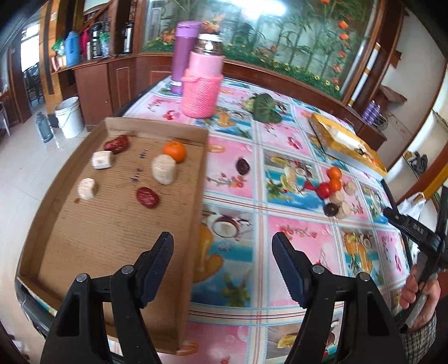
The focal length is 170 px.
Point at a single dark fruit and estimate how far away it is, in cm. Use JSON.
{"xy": [242, 165], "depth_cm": 27.1}
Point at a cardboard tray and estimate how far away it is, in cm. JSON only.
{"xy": [83, 238], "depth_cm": 15.3}
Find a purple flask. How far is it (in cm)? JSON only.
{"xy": [183, 56], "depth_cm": 34.4}
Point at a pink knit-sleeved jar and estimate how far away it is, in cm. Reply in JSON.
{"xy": [202, 83], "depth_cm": 28.7}
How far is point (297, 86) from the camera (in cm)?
108.1
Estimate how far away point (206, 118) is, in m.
0.365
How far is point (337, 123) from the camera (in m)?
0.482
